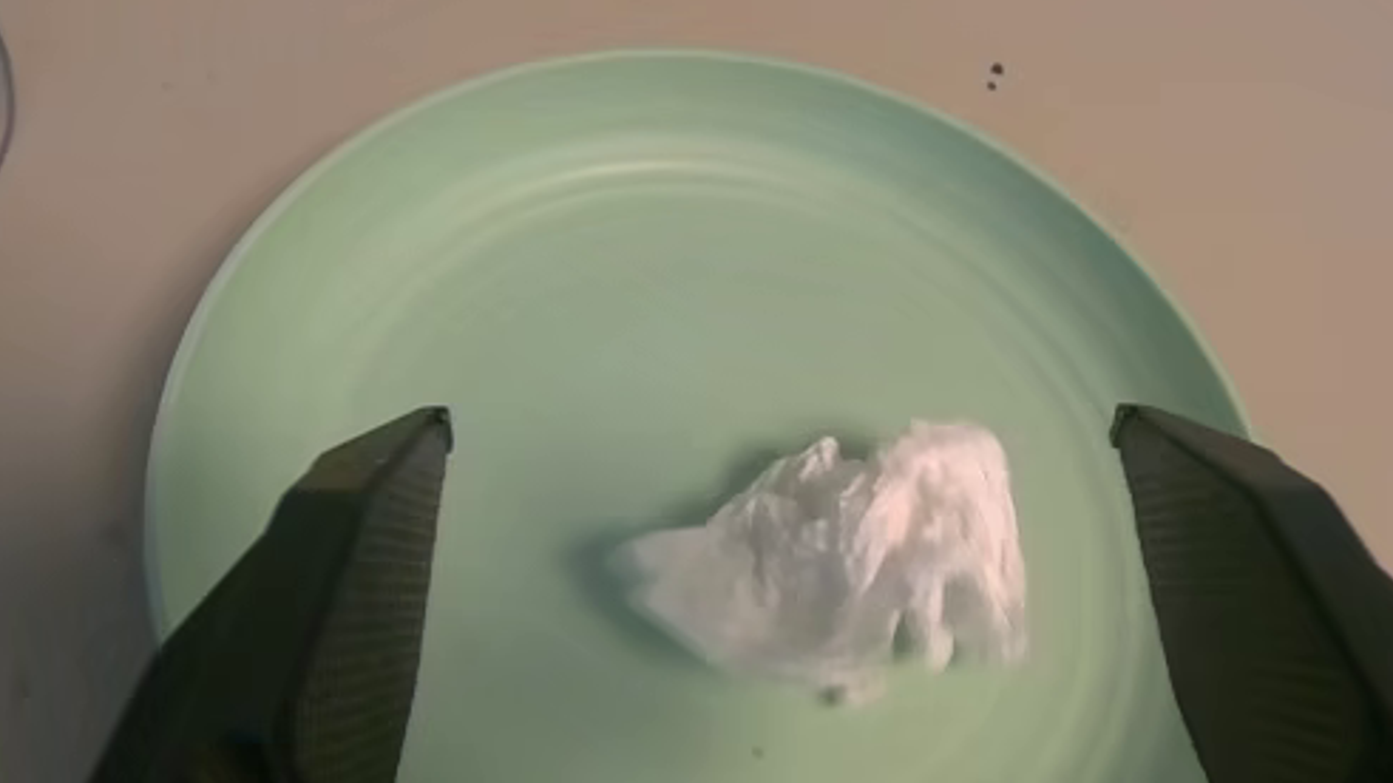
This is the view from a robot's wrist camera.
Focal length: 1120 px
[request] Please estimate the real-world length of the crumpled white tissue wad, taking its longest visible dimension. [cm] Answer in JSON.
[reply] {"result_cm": 7.1}
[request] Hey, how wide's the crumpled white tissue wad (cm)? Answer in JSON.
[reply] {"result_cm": 4.6}
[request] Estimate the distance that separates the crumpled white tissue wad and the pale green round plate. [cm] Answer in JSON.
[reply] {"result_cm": 9.1}
